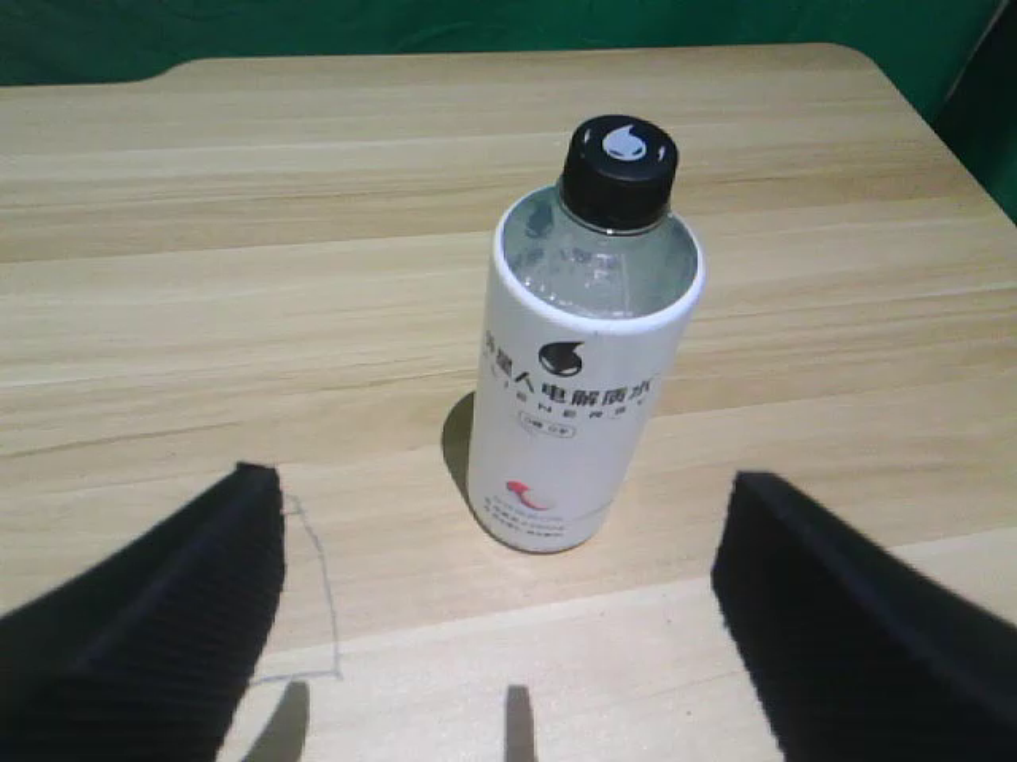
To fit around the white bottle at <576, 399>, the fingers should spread 60 millimeters.
